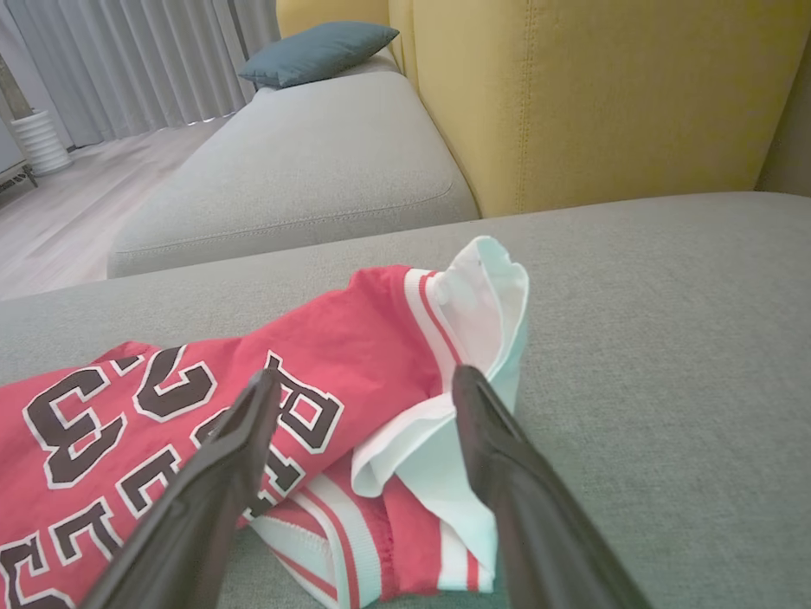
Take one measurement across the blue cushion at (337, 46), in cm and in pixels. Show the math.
Actual size ~ 55.6 cm
Edges: (247, 80), (389, 27)
Apparent size = sqrt((389 - 247)**2 + (80 - 27)**2) = 152 px
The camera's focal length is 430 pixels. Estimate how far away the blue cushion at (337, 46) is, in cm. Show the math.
Depth = focal length * actual size / apparent size = 430 * 55.6 / 152 = 157.3 cm
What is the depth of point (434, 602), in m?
0.16
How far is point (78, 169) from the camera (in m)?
2.85
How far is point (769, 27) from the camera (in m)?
0.38
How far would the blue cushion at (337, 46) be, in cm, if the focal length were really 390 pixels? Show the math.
Depth = focal length * actual size / apparent size = 390 * 55.6 / 152 = 142.7 cm
